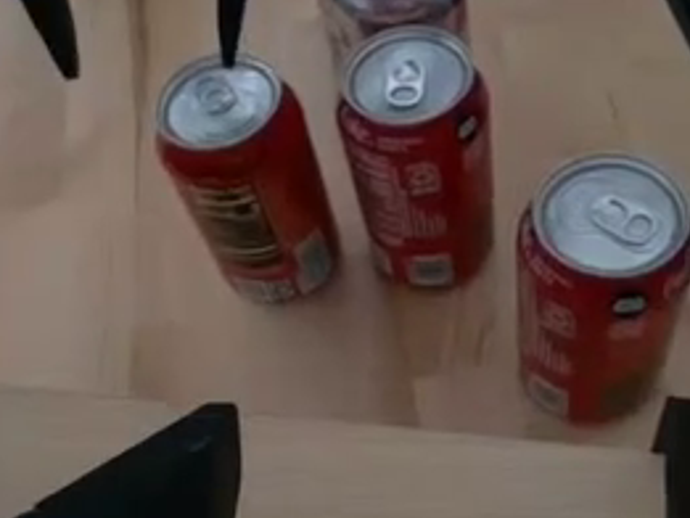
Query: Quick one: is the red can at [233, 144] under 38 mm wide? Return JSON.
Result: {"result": false}
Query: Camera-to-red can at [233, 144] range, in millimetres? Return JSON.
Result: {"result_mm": 347}
